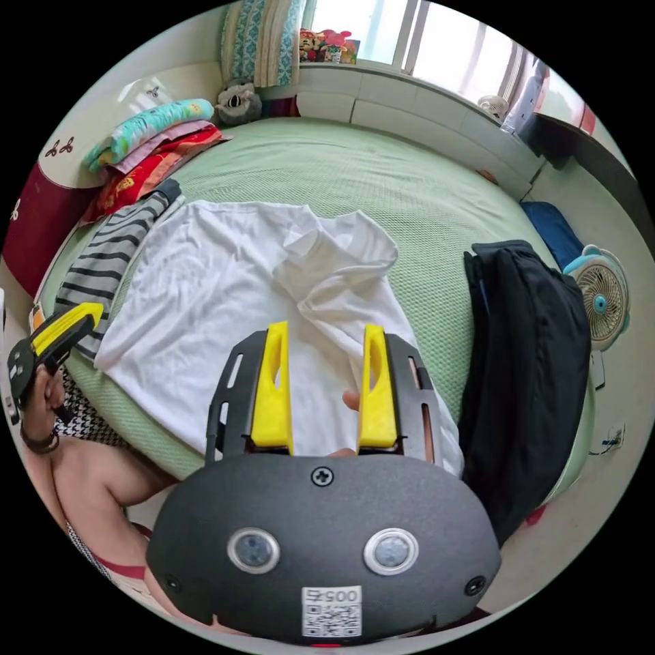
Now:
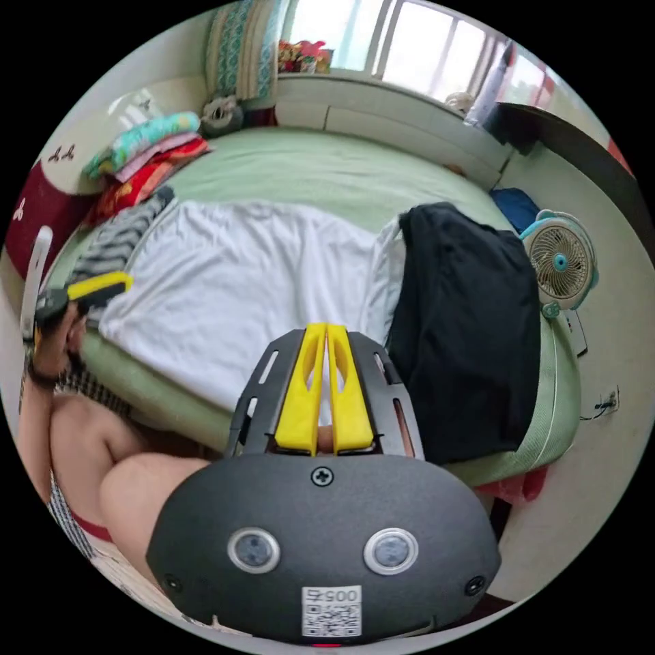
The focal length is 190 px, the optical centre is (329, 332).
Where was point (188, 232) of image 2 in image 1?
[201, 239]
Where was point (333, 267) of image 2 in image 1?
[392, 307]
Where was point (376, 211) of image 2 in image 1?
[430, 228]
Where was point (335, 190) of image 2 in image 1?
[379, 195]
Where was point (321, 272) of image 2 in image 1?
[378, 314]
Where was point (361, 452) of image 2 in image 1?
on the gripper
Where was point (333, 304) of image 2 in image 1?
hidden
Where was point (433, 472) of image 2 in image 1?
on the gripper
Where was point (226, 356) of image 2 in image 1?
hidden
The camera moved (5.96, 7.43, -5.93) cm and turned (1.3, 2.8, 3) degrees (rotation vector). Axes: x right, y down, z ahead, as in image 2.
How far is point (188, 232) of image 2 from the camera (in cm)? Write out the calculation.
In image 1: (201, 239)
Lens distortion: too large to triangulate
Depth ≈ 29.2 cm
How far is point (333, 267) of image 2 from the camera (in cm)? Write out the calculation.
In image 1: (392, 307)
Lens distortion: small
Corrected for the turn = (392, 307) rotated by (-1.3, -2.8, -3) degrees = (380, 309)
Parallax in x = 380 - 333 = 47 px
Pixels from centre = 380 - 329 = 51 px
Depth = (focal length × move right - pixels from centre × move ahead) / parallax = (190 × 5.96 - 51 × (-5.93)) / 47 = (1132.4 - (-302.43)) / 47 = 1434.83 / 47 = 30.5 cm
